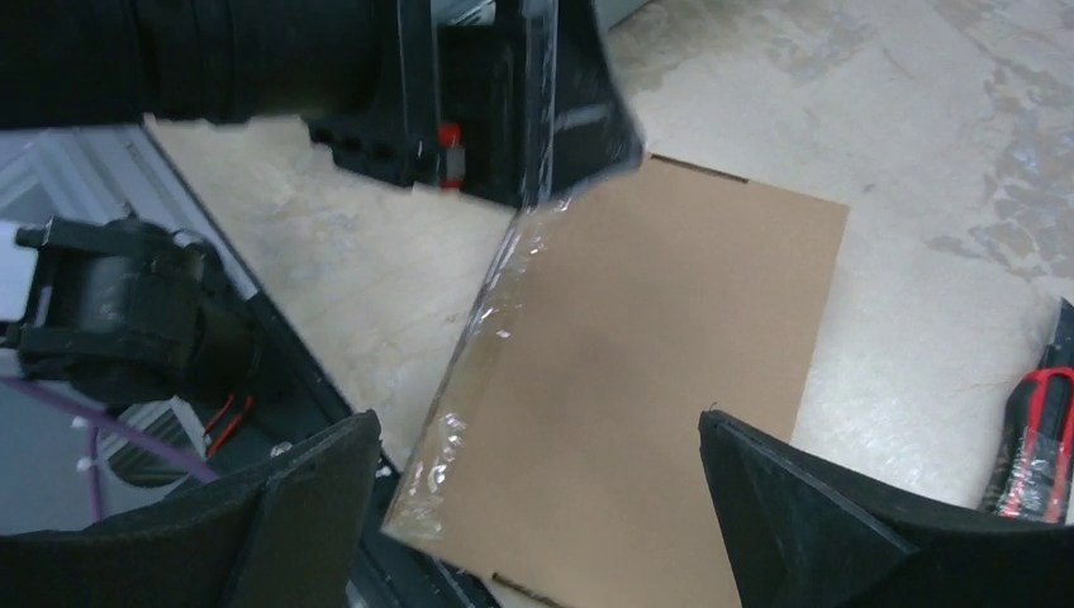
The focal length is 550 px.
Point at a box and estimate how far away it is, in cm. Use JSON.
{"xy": [646, 313], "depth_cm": 30.8}
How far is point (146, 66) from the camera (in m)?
0.119
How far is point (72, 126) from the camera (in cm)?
12.1
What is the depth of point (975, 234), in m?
0.364
